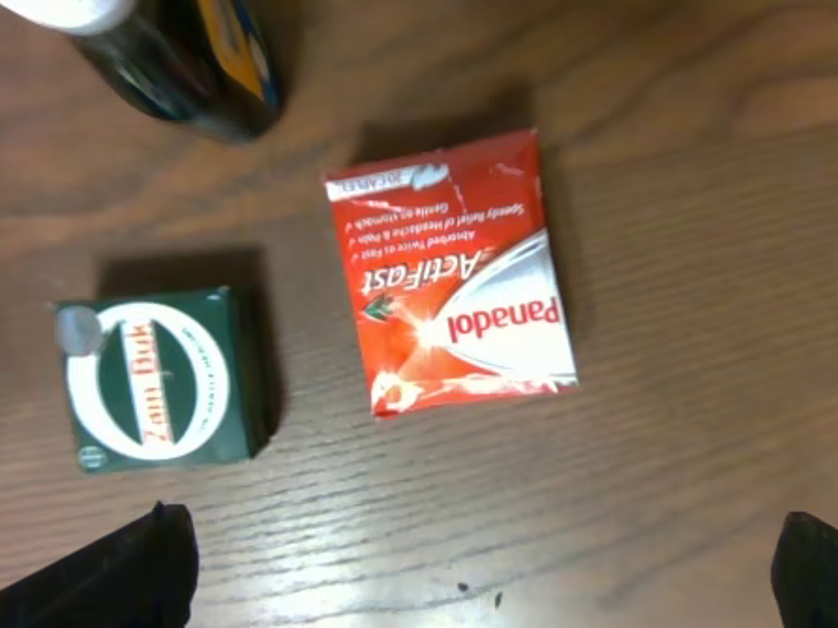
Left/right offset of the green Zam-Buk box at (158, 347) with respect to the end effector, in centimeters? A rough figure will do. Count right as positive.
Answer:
-11
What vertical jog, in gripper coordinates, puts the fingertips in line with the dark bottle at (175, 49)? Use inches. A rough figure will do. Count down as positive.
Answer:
-3
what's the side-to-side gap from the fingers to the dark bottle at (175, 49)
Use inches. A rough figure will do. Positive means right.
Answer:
-3
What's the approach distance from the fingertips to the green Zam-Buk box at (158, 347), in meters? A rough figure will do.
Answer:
0.11
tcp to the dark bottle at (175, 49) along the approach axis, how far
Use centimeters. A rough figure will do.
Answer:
10
